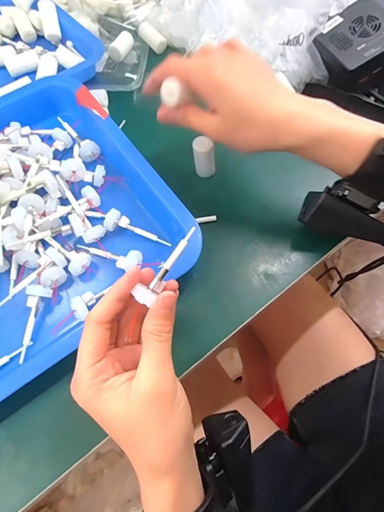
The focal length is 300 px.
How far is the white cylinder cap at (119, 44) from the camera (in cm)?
39.7
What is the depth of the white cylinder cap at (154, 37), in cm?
41.9
